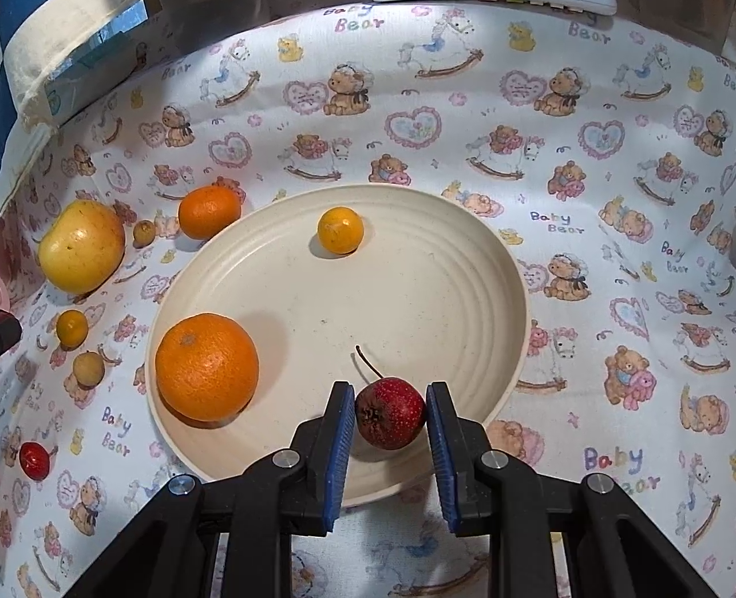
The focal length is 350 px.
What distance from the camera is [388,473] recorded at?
119 mm

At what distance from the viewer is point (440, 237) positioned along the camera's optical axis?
7.89 inches

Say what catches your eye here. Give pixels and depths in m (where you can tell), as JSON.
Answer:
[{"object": "tangerine", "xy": [209, 212], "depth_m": 0.233}, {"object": "red fruit", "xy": [34, 459]}, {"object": "dark red stemmed berry", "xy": [391, 415], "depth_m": 0.110}, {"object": "kumquat", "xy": [340, 230], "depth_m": 0.200}, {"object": "cream plate", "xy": [448, 282], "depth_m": 0.185}]

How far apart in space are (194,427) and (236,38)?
0.227 meters

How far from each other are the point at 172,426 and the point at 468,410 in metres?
0.129

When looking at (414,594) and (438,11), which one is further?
(438,11)

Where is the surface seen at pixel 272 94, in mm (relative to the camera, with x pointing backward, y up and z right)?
(-188, 128, -62)

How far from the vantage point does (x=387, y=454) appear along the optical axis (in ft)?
0.425

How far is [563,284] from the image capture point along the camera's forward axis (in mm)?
179

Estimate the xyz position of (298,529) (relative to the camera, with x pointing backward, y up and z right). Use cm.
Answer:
(-6.3, -4.9, -1.6)

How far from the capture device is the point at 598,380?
0.446 ft

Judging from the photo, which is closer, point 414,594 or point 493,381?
point 414,594

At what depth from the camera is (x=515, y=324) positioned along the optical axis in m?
0.143

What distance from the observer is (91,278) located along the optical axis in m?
0.237

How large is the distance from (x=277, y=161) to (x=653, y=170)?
0.911ft

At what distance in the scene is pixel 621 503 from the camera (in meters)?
0.050

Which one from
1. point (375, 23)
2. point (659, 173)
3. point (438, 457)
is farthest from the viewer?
point (659, 173)

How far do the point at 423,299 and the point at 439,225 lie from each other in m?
0.050
